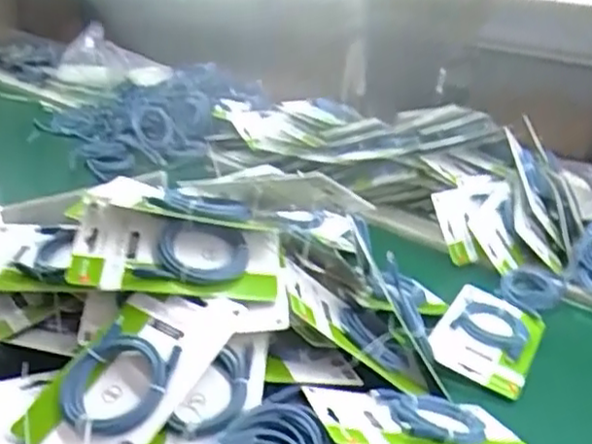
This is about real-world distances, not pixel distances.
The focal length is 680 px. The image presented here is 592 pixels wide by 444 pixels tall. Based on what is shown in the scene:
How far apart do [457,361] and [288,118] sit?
0.610 metres

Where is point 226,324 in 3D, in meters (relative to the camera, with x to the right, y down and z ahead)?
(-0.058, 0.087, 0.583)

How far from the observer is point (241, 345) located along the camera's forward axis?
0.588 metres

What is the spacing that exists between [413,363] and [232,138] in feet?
2.446

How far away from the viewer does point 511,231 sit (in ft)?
3.027

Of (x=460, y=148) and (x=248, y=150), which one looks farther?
(x=248, y=150)

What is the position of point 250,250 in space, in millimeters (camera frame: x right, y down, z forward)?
(-41, 26, 623)

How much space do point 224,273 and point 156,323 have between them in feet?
0.239

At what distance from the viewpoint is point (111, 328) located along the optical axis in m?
0.576

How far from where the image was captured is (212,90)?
144.9cm

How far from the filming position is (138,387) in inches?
21.41

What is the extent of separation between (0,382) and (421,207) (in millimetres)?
714

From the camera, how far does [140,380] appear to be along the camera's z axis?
0.546 meters

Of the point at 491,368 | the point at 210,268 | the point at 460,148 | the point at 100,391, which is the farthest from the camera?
the point at 460,148

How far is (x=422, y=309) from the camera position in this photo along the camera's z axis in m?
0.795

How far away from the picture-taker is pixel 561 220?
37.49 inches

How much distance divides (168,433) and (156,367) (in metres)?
0.052

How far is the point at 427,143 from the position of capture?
104.9 centimetres

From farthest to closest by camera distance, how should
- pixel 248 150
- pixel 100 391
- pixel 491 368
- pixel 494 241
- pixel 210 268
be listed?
pixel 248 150 > pixel 494 241 > pixel 491 368 > pixel 210 268 > pixel 100 391

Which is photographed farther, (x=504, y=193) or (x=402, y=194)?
(x=402, y=194)

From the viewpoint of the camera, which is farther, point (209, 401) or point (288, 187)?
point (288, 187)

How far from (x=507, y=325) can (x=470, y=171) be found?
336 mm

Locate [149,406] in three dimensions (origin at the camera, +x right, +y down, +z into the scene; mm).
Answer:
(-113, 143, 534)
